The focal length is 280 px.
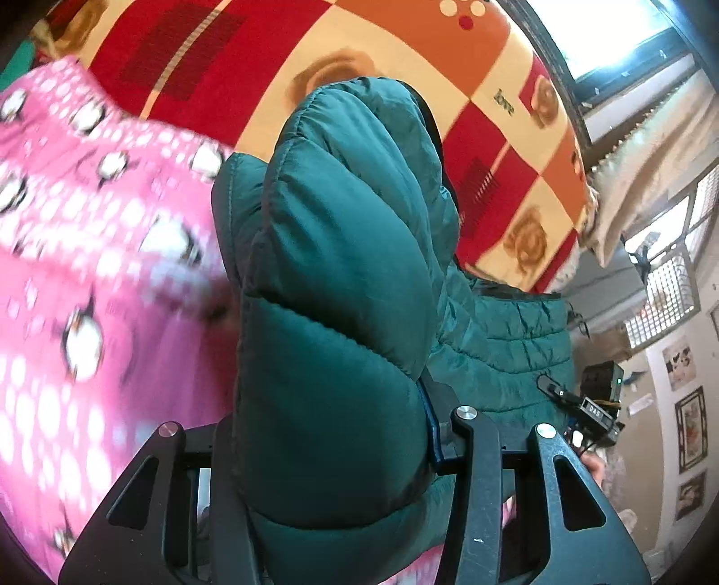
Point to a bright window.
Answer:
(629,35)

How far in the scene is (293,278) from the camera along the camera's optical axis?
6.6cm

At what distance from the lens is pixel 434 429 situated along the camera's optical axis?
76 mm

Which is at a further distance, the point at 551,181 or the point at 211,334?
the point at 551,181

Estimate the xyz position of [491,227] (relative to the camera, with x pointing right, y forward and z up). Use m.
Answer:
(0.283, 0.519, 0.140)

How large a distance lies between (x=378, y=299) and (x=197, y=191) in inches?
9.54

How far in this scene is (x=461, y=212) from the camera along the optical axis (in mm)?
471

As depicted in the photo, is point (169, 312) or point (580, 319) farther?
point (580, 319)

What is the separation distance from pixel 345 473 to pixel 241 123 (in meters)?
0.36

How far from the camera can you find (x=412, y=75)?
0.993ft

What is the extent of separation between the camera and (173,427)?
0.223ft

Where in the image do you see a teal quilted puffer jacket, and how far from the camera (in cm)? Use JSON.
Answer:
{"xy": [341, 288], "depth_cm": 6.8}

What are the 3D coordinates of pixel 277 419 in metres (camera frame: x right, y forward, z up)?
(-0.020, 0.062, -0.031)

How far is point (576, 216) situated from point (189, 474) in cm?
89.3

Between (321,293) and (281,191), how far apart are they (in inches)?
1.21

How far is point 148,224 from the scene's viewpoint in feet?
0.54

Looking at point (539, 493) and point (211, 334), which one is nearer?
point (539, 493)

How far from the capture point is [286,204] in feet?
0.23

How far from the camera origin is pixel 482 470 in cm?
5.4
